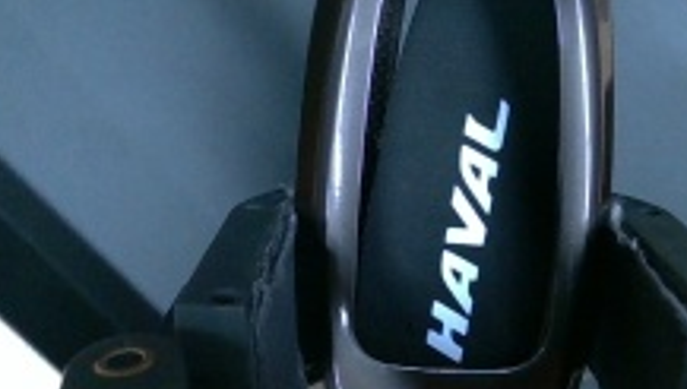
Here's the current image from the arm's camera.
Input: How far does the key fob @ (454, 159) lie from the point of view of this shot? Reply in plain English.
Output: The key fob @ (454, 159) sits about 8.0 centimetres away.
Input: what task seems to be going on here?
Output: Gripping a car key fob
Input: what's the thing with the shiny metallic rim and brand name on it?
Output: A Haval key fob
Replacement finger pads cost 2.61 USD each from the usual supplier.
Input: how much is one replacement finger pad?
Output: One replacement finger pad costs 2.61 USD.
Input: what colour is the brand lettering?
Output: White
